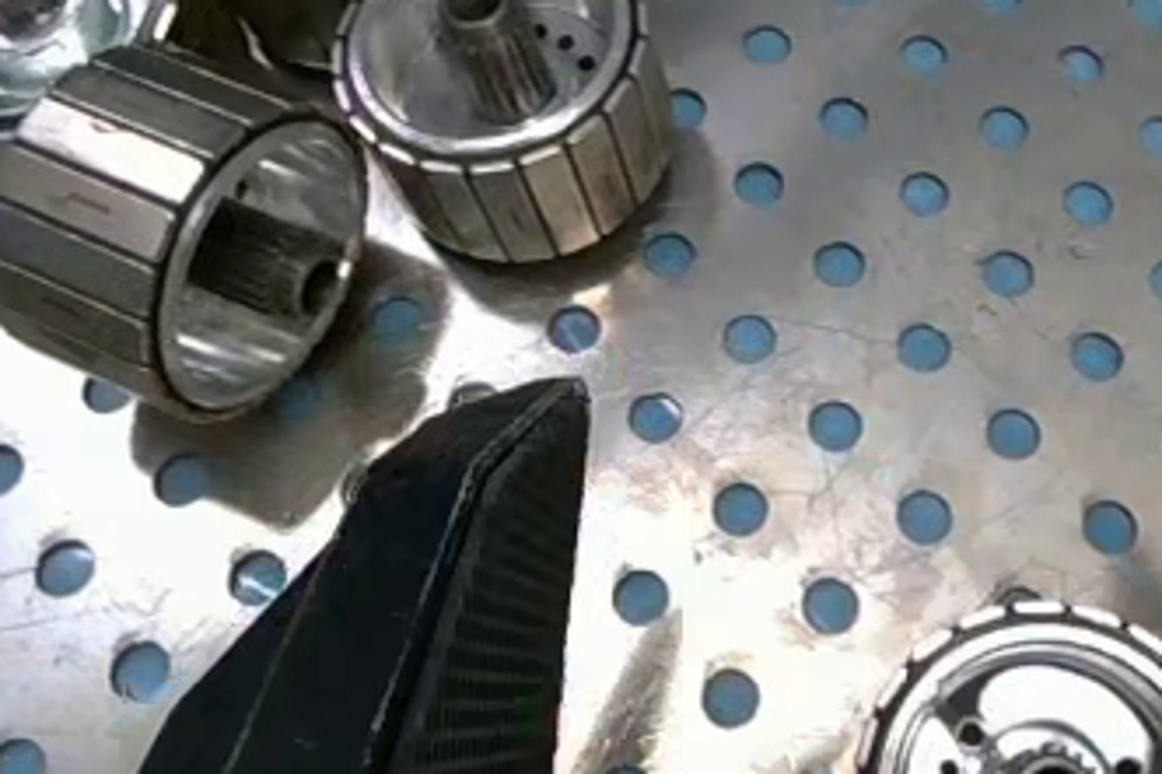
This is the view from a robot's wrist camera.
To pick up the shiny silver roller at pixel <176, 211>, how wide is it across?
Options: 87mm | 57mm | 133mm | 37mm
37mm
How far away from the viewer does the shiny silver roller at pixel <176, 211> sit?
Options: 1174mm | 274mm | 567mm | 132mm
132mm
